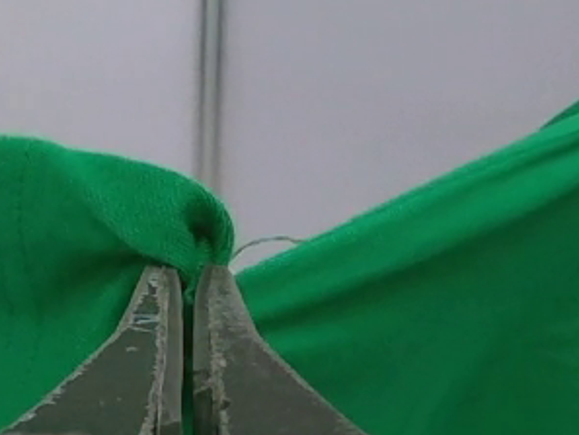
Q1. Quick one: depth of pixel (203, 96)? In centimetres, please. Round it.
A1. Approx. 111 cm

Q2. Is pixel (115, 84) further away from the camera than pixel (211, 264)? Return a boolean.
A2. True

Q3. For the log: distance between pixel (223, 404) and pixel (211, 264)? In centimetres, please. Round it.
A3. Approx. 6 cm

Q4. Would pixel (223, 404) be farther from the viewpoint than pixel (307, 125)? Return a boolean.
A4. False

Q5. Based on this photo, what's the distance between pixel (330, 129) and pixel (203, 96)? In centimetres, please. Round it.
A5. Approx. 18 cm

Q6. What depth would a depth sensor at the camera report for pixel (330, 129)? In centimetres, please. Round it.
A6. Approx. 105 cm

